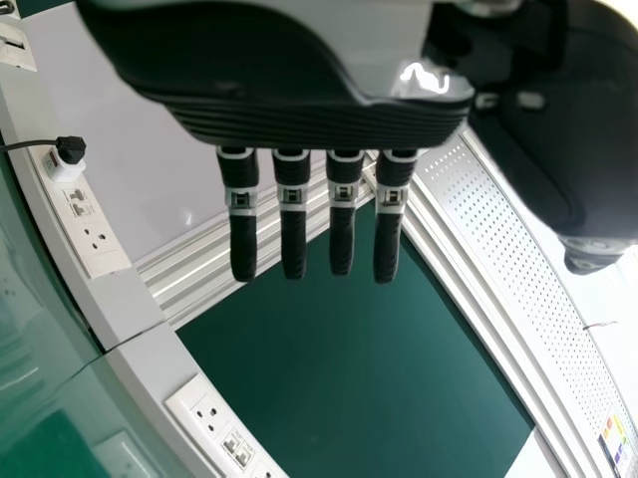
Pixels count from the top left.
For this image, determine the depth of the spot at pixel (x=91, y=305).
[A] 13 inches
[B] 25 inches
[A]
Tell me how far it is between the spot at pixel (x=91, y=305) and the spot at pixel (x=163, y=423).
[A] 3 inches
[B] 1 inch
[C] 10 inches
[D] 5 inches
[D]
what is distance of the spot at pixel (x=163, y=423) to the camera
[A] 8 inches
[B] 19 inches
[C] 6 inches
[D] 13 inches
[D]
